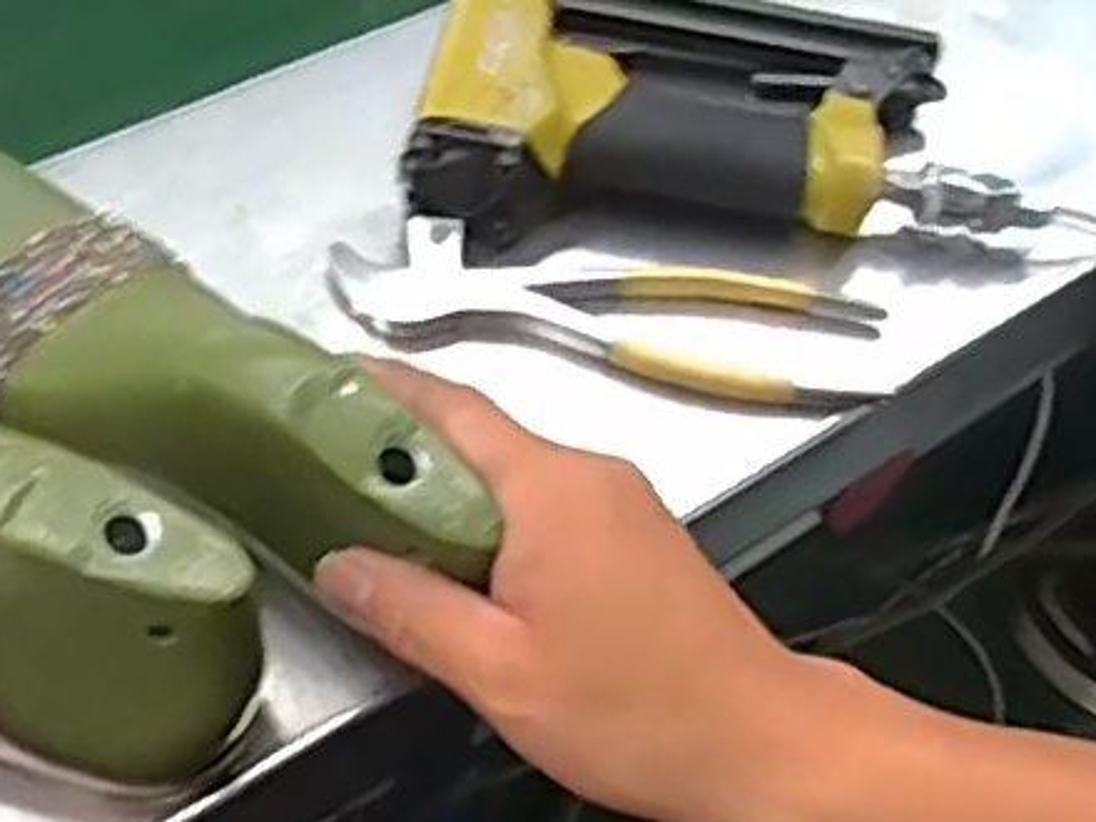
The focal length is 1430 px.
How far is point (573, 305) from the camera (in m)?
0.495
